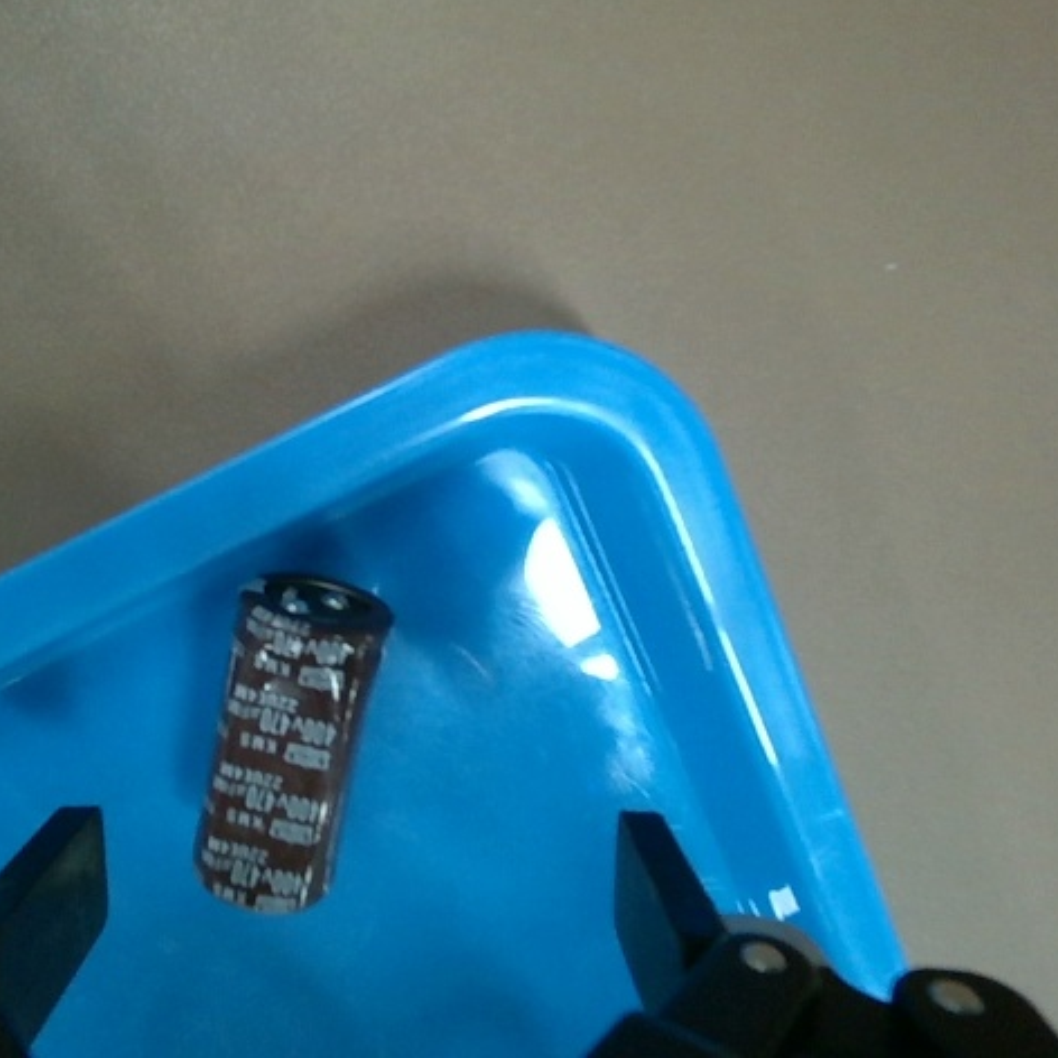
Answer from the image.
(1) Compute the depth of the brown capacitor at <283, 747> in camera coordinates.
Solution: 16.0 centimeters
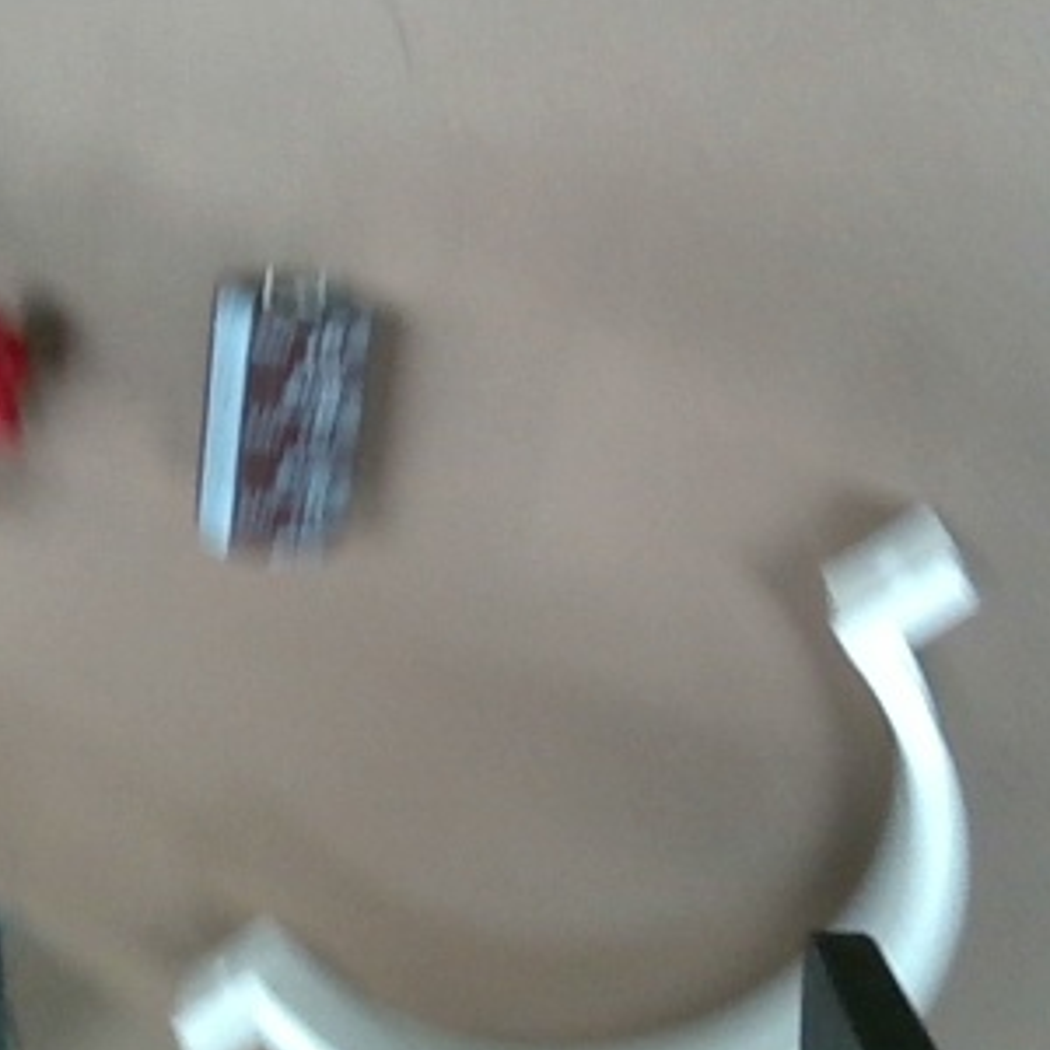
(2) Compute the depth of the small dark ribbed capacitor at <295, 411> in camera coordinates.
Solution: 25.9 centimeters
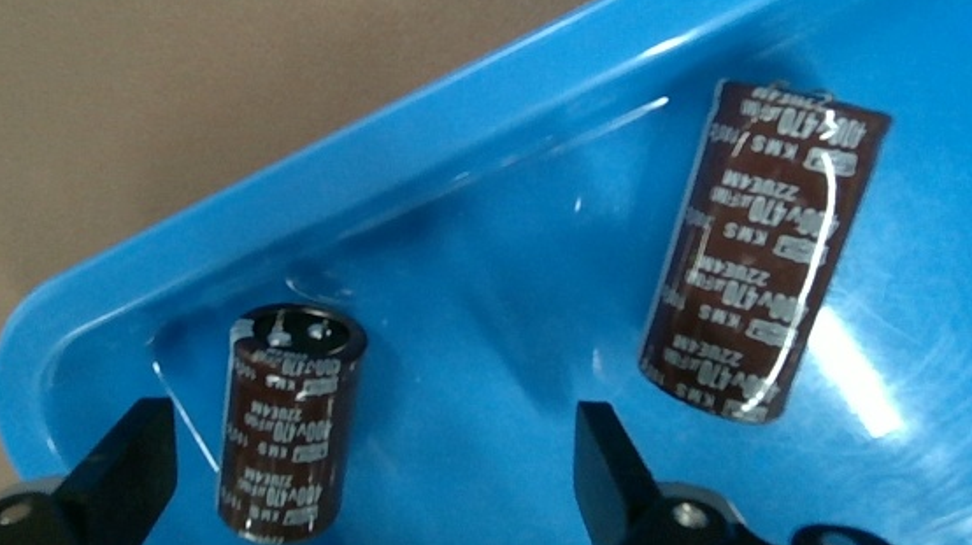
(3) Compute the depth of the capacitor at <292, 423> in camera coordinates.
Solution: 14.1 centimeters
